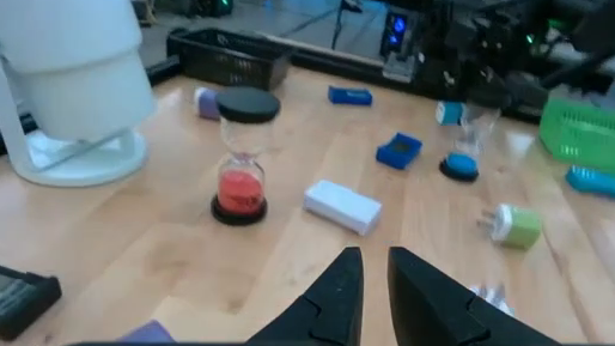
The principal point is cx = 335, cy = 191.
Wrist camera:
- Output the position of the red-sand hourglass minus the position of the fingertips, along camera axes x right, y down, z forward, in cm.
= (-6.8, -7.7, 15.3)
